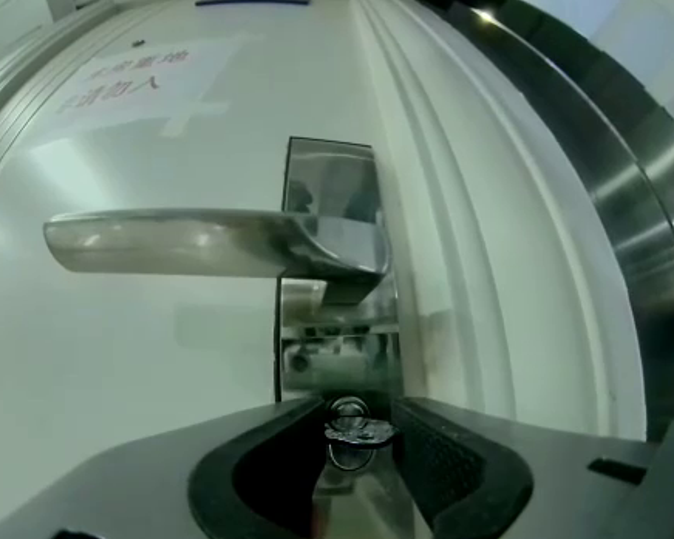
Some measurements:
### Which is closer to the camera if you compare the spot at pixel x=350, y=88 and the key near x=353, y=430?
That's the key near x=353, y=430.

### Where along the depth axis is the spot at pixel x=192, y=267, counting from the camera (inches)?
It's about 3.2 inches away.

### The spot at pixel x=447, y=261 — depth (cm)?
Looks like 11.9 centimetres.

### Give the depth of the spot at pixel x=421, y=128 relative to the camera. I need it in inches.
That's 6.3 inches.

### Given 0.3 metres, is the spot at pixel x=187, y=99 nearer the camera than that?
Yes.

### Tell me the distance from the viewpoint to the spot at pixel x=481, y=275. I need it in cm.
11.3 centimetres or so.

